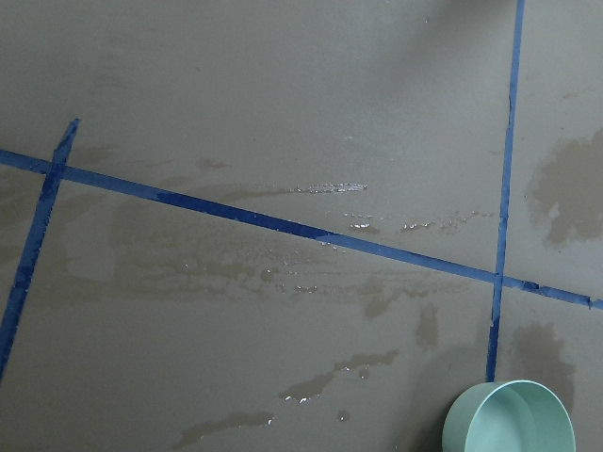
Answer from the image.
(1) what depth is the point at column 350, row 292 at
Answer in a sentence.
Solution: Looking through the camera, the point at column 350, row 292 is about 37.2 centimetres away.
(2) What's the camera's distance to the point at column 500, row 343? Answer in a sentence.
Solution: Along the camera's viewing axis, the point at column 500, row 343 is 41.9 centimetres out.
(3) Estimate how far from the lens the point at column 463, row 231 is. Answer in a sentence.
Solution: The distance between the lens and the point at column 463, row 231 is 42.0 centimetres.
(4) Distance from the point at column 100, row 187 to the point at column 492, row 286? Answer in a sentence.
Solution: A straight line from the point at column 492, row 286 to the point at column 100, row 187 would be 35.7 centimetres long.
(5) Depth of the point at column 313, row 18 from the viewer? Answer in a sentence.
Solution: Looking through the camera, the point at column 313, row 18 is about 39.4 centimetres away.
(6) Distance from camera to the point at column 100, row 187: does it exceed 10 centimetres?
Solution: Yes
